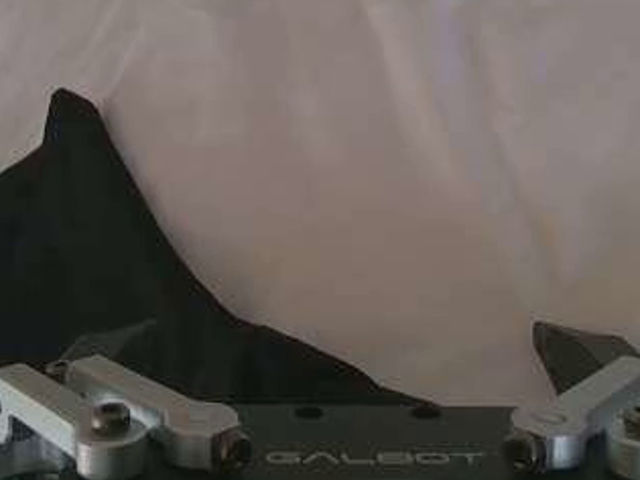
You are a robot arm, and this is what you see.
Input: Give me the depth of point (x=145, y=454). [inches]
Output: About 4.9 inches
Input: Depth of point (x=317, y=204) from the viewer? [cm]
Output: About 27.6 centimeters
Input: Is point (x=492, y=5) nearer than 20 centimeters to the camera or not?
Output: No
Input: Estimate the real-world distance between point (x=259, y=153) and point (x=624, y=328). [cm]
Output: About 16.5 centimeters
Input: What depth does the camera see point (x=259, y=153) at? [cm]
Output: About 31.2 centimeters
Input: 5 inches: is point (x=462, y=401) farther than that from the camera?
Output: Yes
